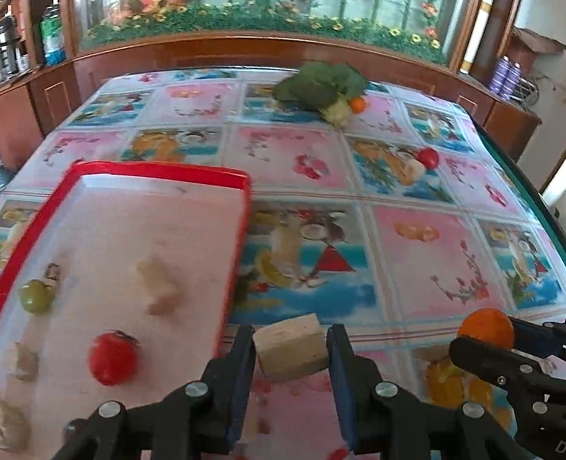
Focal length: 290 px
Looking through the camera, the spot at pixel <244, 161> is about 31.8 centimetres away.
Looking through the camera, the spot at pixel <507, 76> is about 95.5 centimetres away.
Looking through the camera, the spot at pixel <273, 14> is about 98.4 centimetres away.
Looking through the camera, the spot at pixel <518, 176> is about 40.8 centimetres away.
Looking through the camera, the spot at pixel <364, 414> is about 6.4 centimetres away.
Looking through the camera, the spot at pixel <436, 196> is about 32.0 centimetres away.
